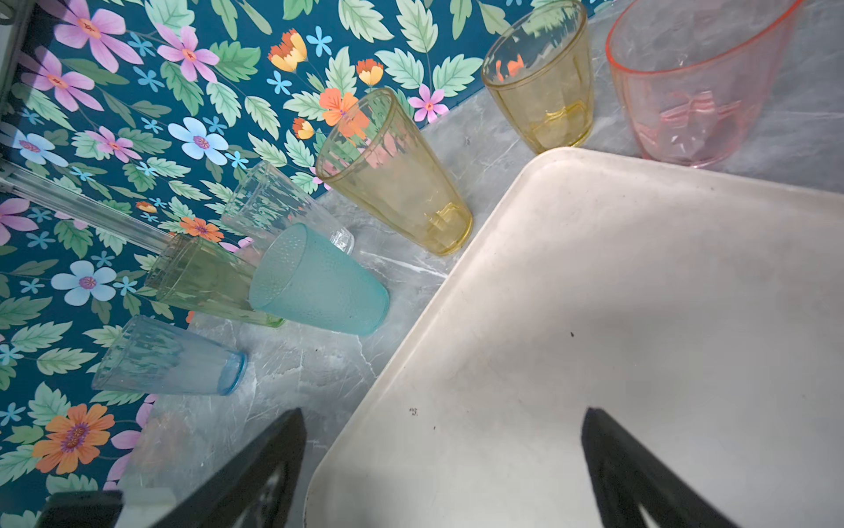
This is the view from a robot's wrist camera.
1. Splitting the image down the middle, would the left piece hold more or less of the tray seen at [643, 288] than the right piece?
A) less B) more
A) less
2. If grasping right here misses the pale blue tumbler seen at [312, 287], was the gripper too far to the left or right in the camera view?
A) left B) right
B) right
